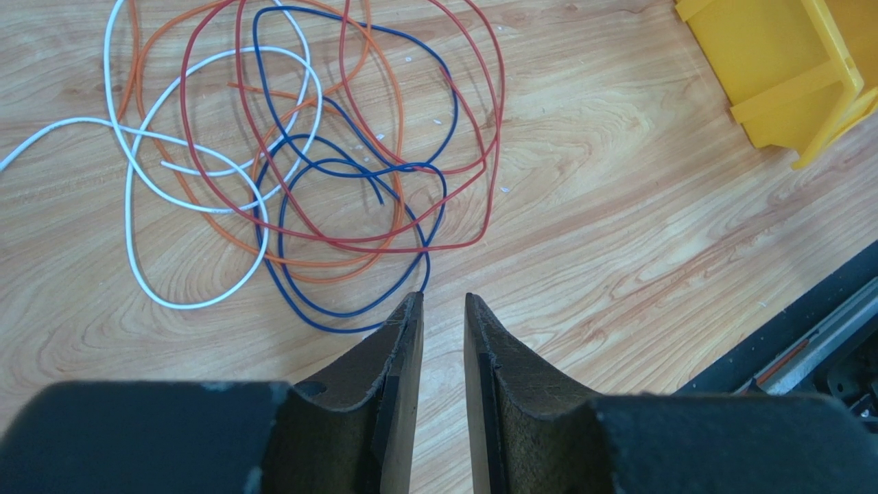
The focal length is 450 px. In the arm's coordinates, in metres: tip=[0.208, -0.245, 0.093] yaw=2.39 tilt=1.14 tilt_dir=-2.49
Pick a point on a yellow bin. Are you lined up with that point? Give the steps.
Yellow bin: at (791, 49)
Spot straight below the gripper: (387, 324)
Gap right in the image ≈ 0.251 m
Gap up in the image ≈ 0.185 m
Image right, in the arm's axes = (cos(yaw), sin(yaw)) = (cos(2.39), sin(2.39)) = (-0.731, 0.683)
Image up, in the arm's axes = (-sin(yaw), cos(yaw)) = (-0.683, -0.731)
Move = gap right · image right + gap up · image up = 0.251 · (-0.731, 0.683) + 0.185 · (-0.683, -0.731) = (-0.310, 0.036) m
Goal = tip + move = (0.208, -0.245) + (-0.310, 0.036) = (-0.102, -0.209) m
Length of the move = √((-0.310)² + 0.036²) = 0.312 m
Lined up (within 0.02 m)? 0.312 ≥ 0.02, so no
